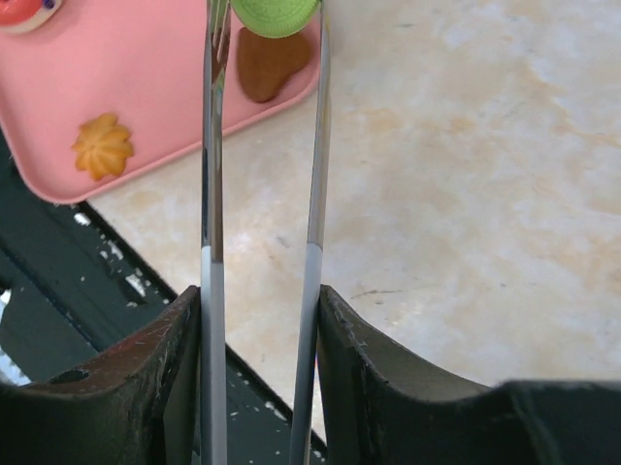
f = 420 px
Question: How much is the width of the yellow swirl cookie? Round it.
Answer: 3 centimeters

Question: How far off is the pink tray from whoever took this picture? Round it.
Answer: 28 centimeters

Question: Give me the direct distance from the yellow swirl cookie seen at <103, 147> to the pink tray seen at <109, 58>. Round it.
Answer: 6 centimeters

Question: How far does the camera sit from the yellow swirl cookie? Round it.
Answer: 28 centimeters

